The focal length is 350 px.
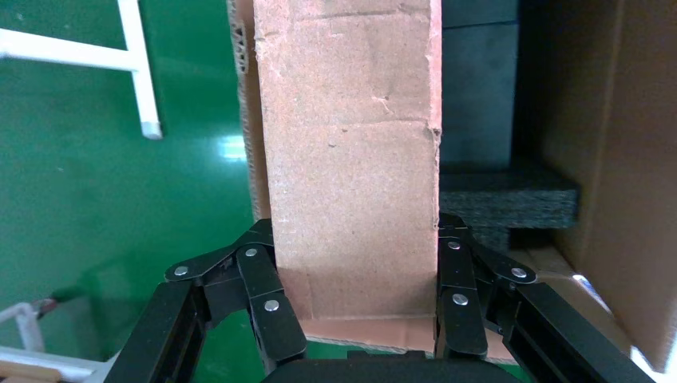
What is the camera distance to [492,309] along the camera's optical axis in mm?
122

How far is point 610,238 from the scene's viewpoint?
0.295 m

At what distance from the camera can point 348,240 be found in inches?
4.61

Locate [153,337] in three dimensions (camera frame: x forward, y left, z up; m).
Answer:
(0.086, 0.047, -0.036)

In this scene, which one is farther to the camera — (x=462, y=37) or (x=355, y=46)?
(x=462, y=37)

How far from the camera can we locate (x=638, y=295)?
25.8 centimetres

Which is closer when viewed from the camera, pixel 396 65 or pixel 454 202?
pixel 396 65

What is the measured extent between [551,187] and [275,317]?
1.163 feet

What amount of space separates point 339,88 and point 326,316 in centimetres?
7.9

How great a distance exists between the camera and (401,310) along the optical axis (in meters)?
0.122

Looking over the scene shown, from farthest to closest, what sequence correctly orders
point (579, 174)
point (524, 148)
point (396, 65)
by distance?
point (524, 148)
point (579, 174)
point (396, 65)

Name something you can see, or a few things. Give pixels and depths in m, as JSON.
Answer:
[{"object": "slab", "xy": [351, 167], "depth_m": 0.111}]

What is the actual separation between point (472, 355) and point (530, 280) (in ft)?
0.145

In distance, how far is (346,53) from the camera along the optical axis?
10.3 centimetres

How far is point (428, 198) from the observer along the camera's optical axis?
111 mm

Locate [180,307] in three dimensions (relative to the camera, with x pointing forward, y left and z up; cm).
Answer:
(9.7, 4.5, -3.2)

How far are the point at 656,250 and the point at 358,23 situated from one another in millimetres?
271

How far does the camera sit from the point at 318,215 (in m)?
0.116
